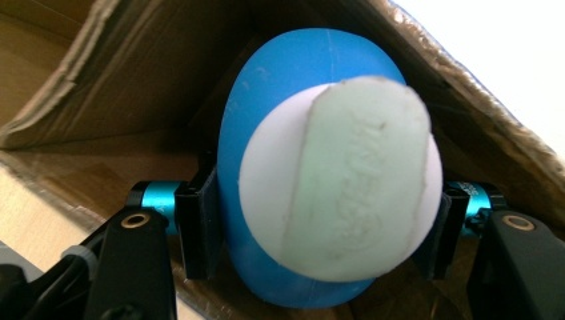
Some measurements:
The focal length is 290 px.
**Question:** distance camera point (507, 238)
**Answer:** 6.4 centimetres

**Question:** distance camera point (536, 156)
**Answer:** 7.6 centimetres

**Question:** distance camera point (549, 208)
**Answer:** 9.1 centimetres

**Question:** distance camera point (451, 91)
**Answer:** 7.8 centimetres

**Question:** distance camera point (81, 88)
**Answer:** 8.3 centimetres

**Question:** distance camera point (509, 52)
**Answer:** 22.7 centimetres

